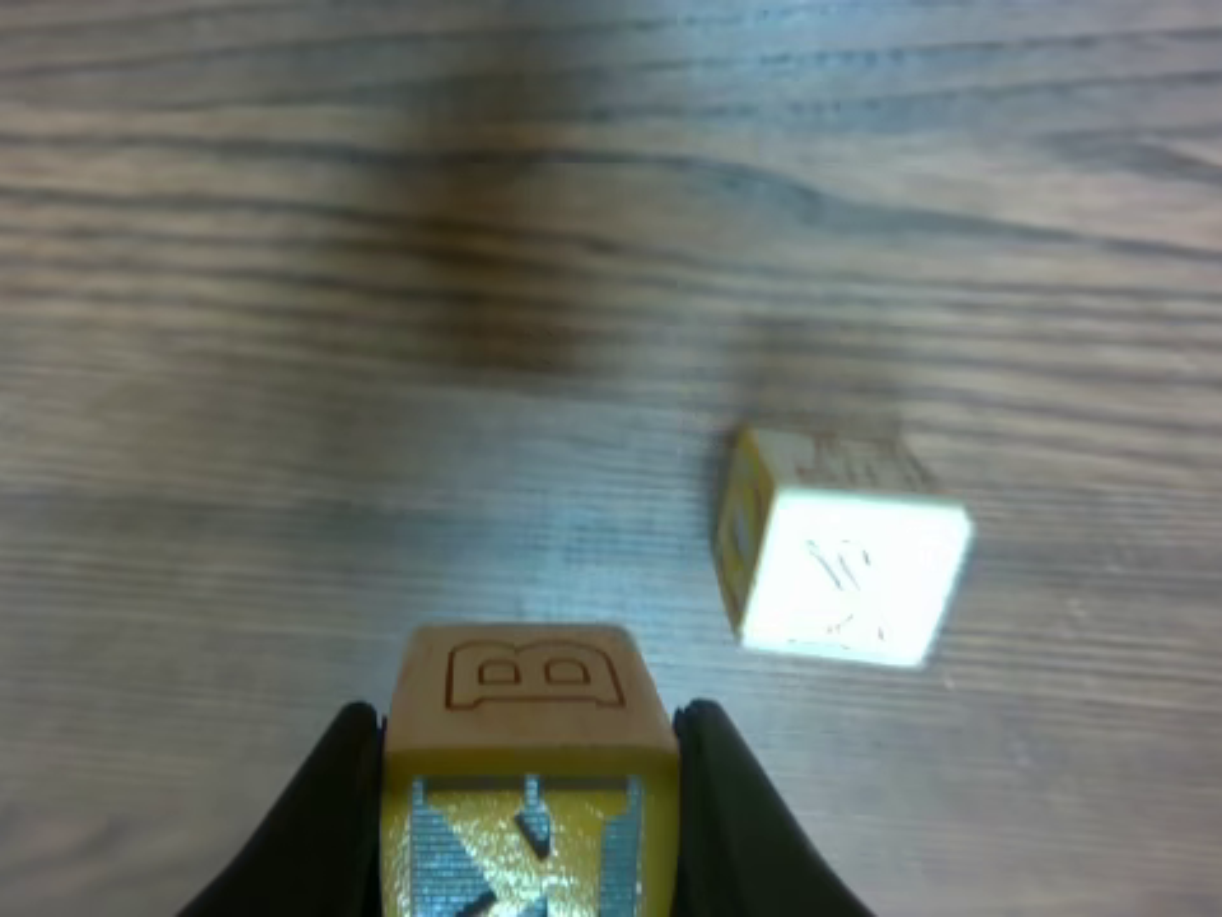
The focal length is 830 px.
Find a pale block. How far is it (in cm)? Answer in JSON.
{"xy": [846, 536], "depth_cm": 12.6}
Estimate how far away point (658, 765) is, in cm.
7.9
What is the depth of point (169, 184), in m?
0.142
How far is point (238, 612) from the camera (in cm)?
17.7
